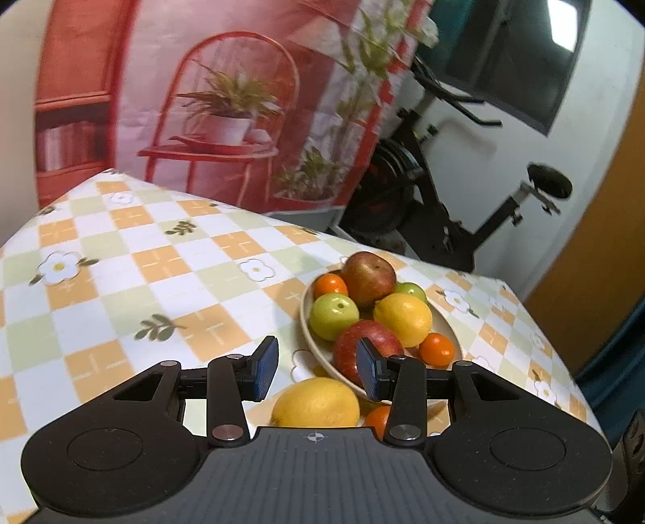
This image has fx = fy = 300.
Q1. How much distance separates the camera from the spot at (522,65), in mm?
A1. 1010 millimetres.

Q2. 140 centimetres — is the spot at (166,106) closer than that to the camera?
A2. Yes.

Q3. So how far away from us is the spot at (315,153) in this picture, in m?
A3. 1.062 metres.

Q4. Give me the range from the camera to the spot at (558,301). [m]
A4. 0.696 metres.

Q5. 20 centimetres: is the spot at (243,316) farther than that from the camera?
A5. Yes.

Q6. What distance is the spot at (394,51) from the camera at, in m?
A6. 0.922 metres.

